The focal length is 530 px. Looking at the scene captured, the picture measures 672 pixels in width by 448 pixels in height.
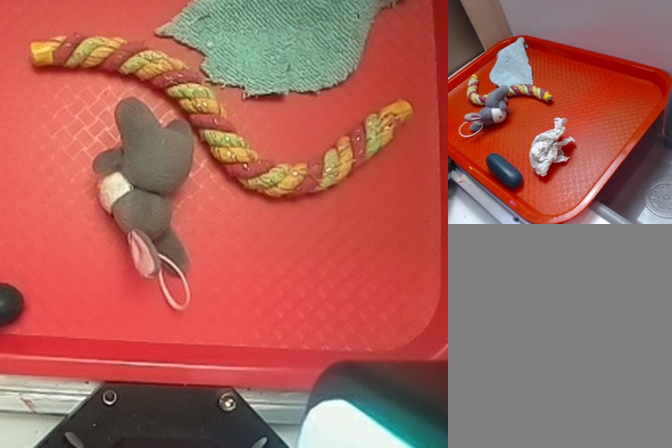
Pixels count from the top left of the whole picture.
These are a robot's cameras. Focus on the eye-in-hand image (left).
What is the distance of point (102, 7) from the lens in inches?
11.36

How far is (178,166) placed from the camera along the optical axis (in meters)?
0.262

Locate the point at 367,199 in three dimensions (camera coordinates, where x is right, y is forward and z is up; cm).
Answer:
(7.8, 31.2, 1.3)

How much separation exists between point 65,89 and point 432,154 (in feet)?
0.683

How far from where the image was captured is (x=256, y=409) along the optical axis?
288mm

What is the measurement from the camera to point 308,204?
11.97 inches

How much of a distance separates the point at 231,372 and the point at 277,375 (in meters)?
0.024

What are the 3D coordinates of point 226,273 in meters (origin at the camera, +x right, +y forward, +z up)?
(0.002, 0.291, -0.027)

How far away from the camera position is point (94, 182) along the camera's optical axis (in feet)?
0.915

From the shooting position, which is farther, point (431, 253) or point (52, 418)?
point (431, 253)

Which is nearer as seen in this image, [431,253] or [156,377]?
[156,377]

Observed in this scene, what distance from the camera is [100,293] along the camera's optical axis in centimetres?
27.5

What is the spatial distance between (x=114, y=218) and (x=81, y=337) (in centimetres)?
6.7

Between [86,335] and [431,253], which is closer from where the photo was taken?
[86,335]

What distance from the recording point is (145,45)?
291 millimetres

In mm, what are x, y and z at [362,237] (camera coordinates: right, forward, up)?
(75, 309, -7)

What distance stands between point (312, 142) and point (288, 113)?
0.021m

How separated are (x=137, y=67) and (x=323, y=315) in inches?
6.56

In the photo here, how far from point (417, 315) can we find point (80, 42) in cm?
23.5

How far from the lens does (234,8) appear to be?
30.2 centimetres

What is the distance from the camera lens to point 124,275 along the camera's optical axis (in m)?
0.279
